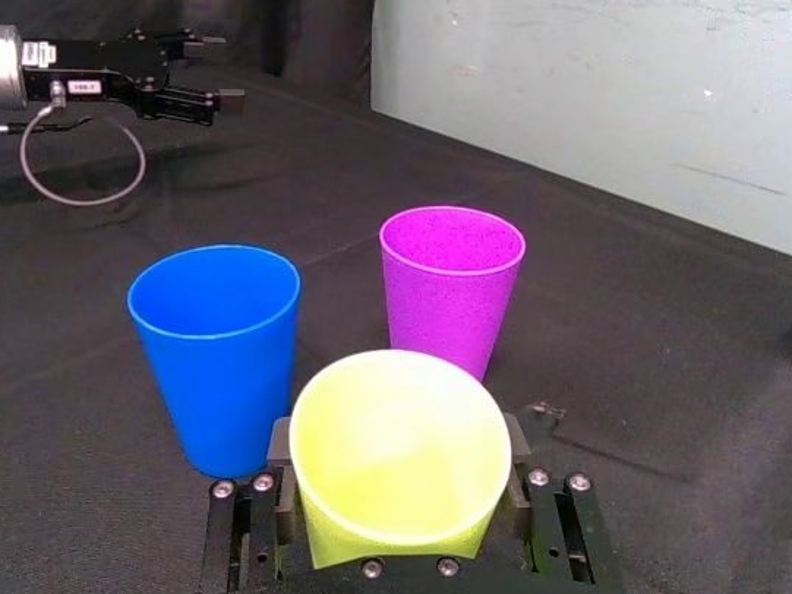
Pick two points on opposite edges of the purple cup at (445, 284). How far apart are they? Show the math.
True size: about 5.6 cm
Endpoints: (383, 264), (507, 304)
Apparent size = sqrt((507 - 383)^2 + (304 - 264)^2) = 130 px
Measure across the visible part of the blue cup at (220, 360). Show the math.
True size: about 5.3 cm
Endpoints: (159, 384), (294, 332)
Apparent size = sqrt((294 - 159)^2 + (384 - 332)^2) = 145 px
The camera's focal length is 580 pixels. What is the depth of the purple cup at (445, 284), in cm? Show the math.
Depth = focal length * true size / apparent size = 580 * 5.6 / 130 = 25.0 cm
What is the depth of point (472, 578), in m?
0.115
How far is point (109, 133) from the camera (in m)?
0.612
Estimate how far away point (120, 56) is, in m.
0.417
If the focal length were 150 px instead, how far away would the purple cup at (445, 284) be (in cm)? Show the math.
Depth = focal length * true size / apparent size = 150 * 5.6 / 130 = 6.5 cm
